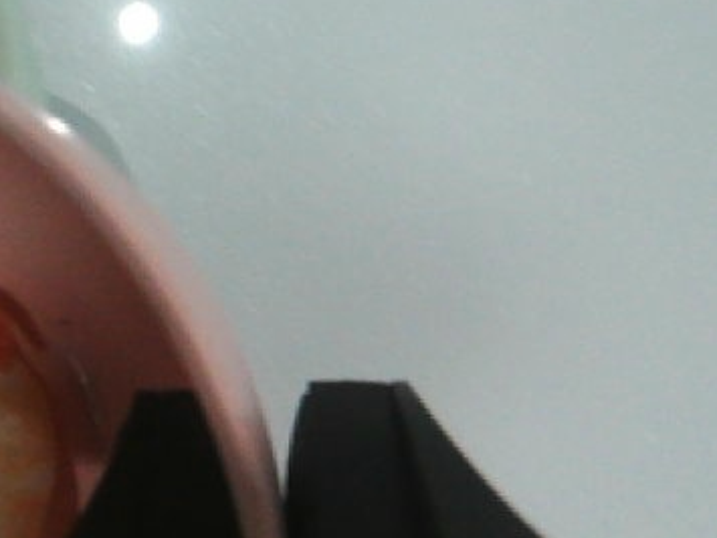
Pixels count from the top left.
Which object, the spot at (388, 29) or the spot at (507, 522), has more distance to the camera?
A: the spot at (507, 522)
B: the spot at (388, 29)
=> B
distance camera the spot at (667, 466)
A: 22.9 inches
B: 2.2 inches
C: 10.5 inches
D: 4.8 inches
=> C
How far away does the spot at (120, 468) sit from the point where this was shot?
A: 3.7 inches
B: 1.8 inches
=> A
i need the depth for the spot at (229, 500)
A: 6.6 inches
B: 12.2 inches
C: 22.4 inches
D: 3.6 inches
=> D
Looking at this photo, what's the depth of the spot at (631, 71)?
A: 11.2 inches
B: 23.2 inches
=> A
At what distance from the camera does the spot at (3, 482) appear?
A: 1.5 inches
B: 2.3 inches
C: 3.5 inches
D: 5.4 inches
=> D
